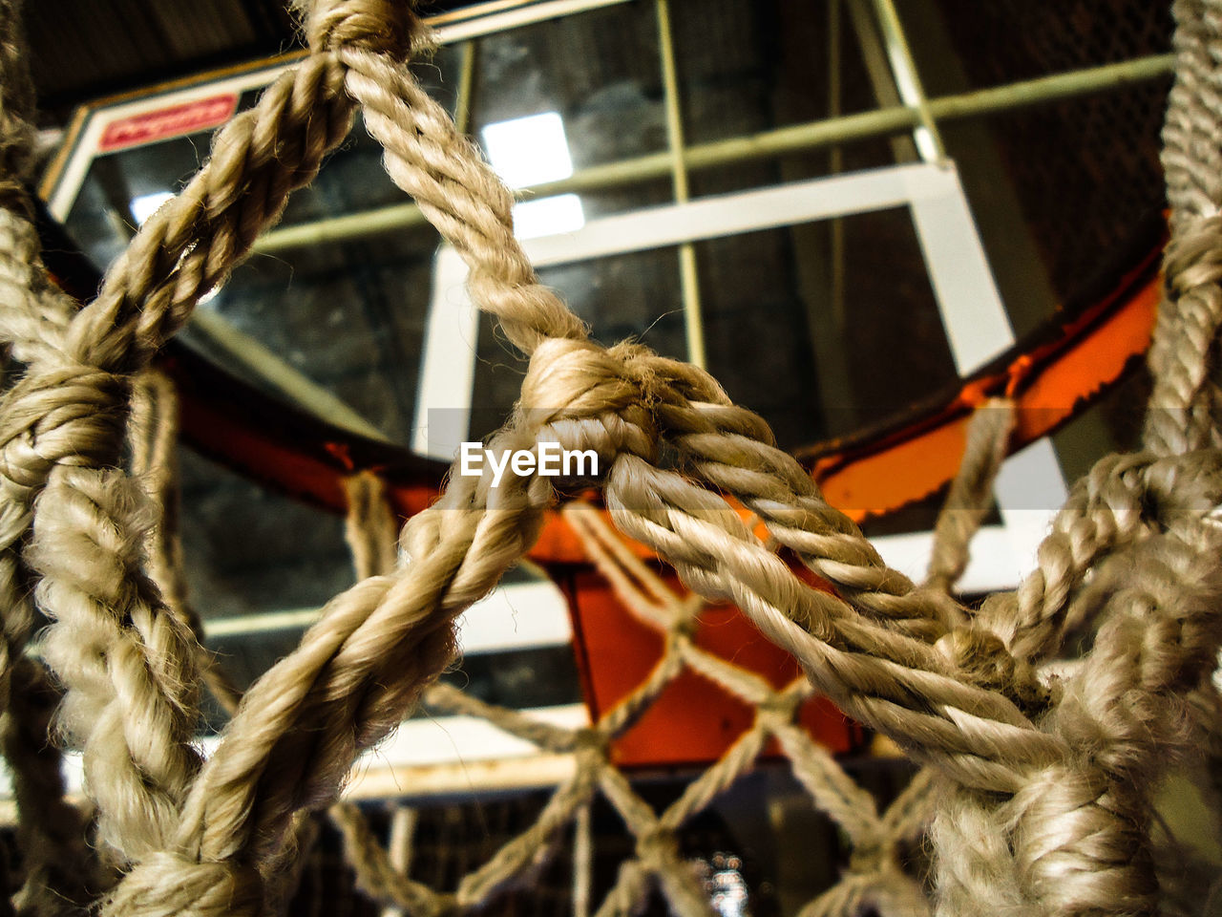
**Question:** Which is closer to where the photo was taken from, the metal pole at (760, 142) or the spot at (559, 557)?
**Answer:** The spot at (559, 557).

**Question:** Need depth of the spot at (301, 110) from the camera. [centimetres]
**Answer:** 38.1 centimetres.

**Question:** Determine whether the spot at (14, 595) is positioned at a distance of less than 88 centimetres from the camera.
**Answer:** Yes.

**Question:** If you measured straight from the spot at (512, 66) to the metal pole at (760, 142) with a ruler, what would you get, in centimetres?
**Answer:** 52.9 centimetres.

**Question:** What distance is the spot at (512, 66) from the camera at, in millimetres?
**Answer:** 1360 millimetres.

